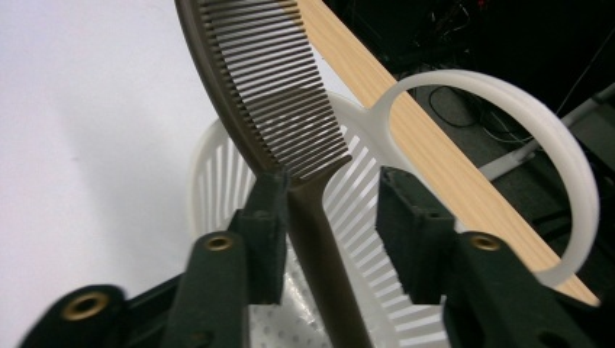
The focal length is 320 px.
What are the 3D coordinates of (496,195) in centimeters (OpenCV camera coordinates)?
(18.8, 2.1, 31.1)

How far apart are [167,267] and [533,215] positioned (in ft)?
4.824

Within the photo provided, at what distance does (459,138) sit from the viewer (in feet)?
4.597

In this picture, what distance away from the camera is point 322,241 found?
105 mm

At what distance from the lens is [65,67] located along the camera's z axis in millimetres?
225

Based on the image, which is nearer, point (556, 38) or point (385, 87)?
point (385, 87)

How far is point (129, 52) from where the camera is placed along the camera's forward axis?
0.251m

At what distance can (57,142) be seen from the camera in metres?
0.192

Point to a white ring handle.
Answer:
[506,109]

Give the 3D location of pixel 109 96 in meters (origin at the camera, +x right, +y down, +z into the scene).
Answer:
(-0.140, -0.055, 0.222)

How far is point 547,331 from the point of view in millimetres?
46

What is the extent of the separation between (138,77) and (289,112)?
18.6 centimetres

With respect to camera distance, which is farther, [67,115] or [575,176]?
[67,115]

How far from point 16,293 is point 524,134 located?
182.5 centimetres

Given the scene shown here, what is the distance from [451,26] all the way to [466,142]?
0.524 metres

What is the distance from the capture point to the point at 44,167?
181 mm

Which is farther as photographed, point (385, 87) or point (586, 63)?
point (586, 63)

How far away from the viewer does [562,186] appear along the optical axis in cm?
141.5
